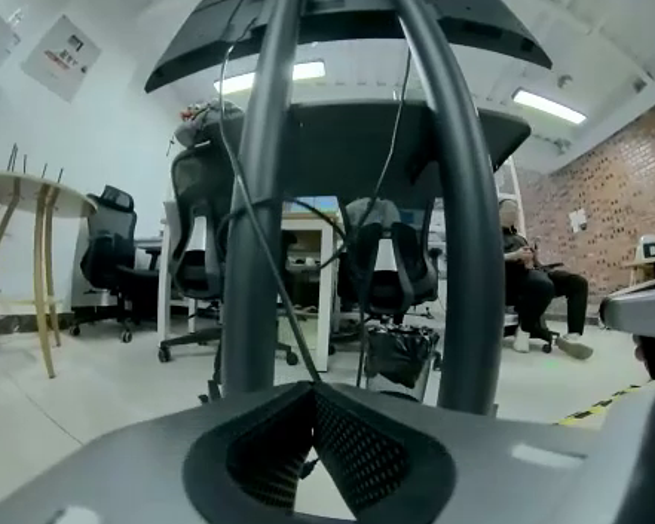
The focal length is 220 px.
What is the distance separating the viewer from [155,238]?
5.092 feet

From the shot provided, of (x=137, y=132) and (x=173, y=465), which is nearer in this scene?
(x=173, y=465)

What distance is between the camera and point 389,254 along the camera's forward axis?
104.0 centimetres

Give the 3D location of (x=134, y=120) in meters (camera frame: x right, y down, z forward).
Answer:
(-1.787, -1.381, 1.491)

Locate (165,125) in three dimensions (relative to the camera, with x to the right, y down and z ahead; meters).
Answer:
(-1.865, -1.653, 2.038)

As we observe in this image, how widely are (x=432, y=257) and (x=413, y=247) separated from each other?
260 millimetres

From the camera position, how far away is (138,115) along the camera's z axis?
5.049 ft

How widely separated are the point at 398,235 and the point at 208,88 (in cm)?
309.4

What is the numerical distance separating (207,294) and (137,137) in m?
2.04

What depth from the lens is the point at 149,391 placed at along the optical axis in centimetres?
58.2

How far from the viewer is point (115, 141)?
4.256 ft

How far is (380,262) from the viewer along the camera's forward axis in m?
1.05

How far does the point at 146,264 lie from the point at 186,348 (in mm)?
1042

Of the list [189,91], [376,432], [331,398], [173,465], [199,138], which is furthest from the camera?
[189,91]

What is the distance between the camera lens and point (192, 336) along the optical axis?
0.97 m

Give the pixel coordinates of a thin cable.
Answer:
[256, 227]

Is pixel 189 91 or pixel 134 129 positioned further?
pixel 189 91

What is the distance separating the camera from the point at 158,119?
6.165ft
